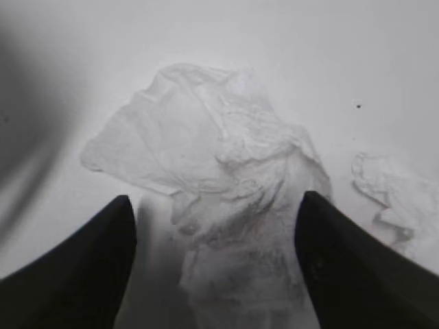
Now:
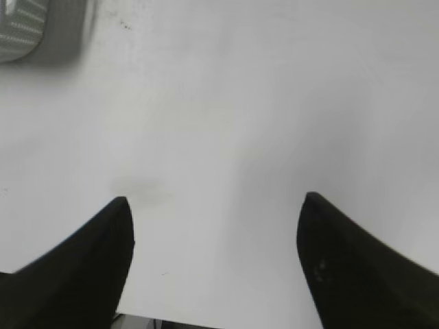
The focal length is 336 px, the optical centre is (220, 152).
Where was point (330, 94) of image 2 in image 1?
out of view
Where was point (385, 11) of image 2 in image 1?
out of view
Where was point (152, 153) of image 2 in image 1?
out of view
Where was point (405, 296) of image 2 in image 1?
on the gripper
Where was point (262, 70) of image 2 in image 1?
out of view
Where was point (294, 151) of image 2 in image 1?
out of view
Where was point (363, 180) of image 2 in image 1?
out of view
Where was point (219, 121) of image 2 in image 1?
out of view
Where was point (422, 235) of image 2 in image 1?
out of view
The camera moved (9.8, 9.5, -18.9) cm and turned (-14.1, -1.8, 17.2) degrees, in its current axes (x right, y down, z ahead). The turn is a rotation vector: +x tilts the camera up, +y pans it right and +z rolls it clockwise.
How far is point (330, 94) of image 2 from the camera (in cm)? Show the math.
Match in image 1: out of view, so can't triangulate
Estimated depth ≈ 32.5 cm
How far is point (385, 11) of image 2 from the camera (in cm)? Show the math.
Match in image 1: out of view, so can't triangulate
Estimated depth ≈ 31.2 cm
